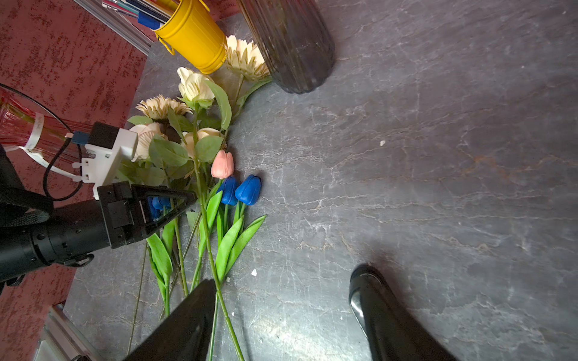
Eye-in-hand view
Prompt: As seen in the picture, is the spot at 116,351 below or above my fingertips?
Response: Below

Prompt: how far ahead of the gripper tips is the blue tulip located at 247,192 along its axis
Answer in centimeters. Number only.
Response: 19.3

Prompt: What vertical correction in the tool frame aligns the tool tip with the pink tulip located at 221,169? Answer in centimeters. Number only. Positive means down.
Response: 5.0

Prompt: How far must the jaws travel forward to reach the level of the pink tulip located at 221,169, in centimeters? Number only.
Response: 23.7

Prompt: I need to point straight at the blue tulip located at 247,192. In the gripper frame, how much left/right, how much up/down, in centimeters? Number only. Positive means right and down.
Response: [-5.7, 6.4]

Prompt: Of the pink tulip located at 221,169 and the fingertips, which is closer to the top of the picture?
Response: The pink tulip located at 221,169

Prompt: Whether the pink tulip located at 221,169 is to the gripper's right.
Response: No

